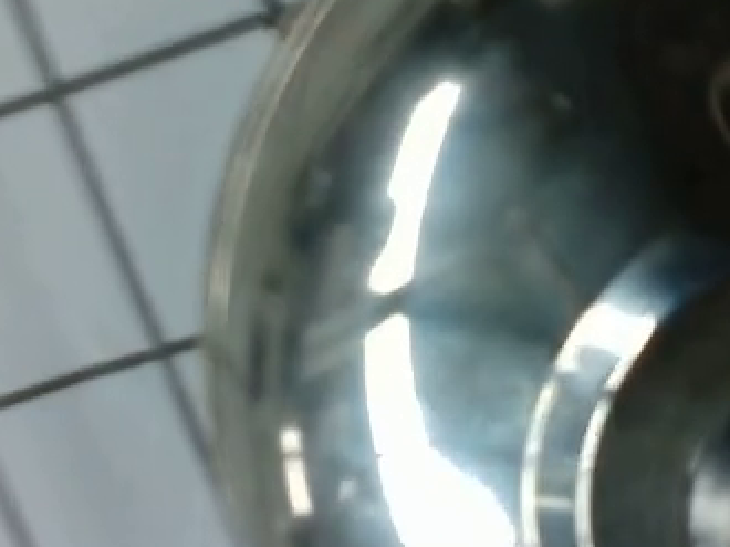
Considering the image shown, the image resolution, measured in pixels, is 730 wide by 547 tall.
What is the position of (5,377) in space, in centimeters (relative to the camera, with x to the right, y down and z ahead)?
(-7.2, 2.1, 27.6)

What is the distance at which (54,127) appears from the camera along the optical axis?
0.259 m

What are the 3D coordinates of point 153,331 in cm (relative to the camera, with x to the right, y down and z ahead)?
(-4.1, 1.1, 26.6)

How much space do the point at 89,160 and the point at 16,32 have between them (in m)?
0.026

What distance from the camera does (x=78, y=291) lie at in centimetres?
26.7

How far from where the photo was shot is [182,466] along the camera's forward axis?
0.273 metres

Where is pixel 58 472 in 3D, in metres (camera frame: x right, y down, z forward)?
(-0.063, 0.041, 0.279)

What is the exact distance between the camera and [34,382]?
27.4 centimetres

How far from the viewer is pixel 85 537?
0.282m

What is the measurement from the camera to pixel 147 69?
0.822ft

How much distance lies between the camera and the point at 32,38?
0.255m

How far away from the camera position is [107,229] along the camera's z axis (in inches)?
10.30

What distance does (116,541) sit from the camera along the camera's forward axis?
0.921 ft
